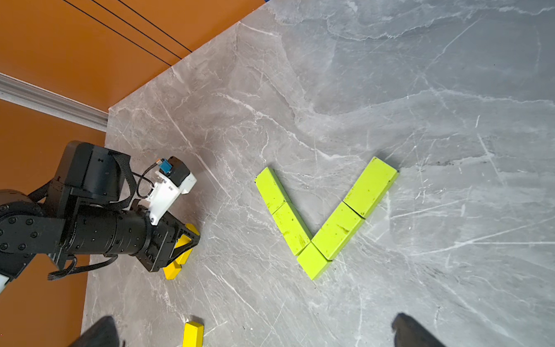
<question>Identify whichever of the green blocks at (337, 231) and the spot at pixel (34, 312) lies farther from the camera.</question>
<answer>spot at pixel (34, 312)</answer>
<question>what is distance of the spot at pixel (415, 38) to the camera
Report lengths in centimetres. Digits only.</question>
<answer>34.6</answer>
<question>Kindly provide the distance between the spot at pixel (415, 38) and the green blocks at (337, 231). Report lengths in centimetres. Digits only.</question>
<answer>23.4</answer>
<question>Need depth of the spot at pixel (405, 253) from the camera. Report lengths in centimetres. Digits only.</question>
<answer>30.3</answer>
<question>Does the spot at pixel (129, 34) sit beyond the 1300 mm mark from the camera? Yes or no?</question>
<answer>No.</answer>
